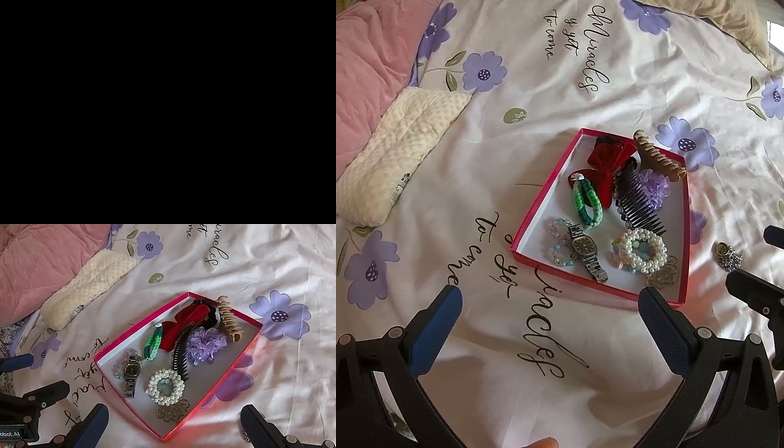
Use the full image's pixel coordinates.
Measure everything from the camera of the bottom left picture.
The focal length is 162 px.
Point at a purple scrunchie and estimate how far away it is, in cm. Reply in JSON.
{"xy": [206, 342], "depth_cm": 28.0}
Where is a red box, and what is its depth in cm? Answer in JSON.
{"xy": [141, 325], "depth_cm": 34.8}
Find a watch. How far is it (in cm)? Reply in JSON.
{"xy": [132, 371], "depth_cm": 28.1}
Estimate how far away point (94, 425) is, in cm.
8.5
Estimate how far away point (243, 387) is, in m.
0.240
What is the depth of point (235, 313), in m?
0.332
